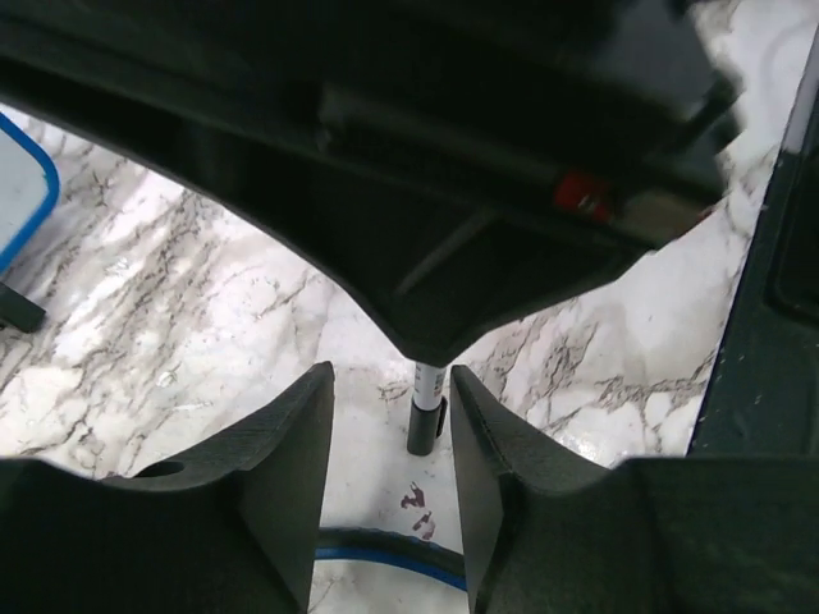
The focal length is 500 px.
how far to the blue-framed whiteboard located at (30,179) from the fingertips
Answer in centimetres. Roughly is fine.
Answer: approx 21 cm
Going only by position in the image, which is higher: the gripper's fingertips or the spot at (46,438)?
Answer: the gripper's fingertips
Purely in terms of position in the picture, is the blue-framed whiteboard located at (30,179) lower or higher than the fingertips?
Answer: higher
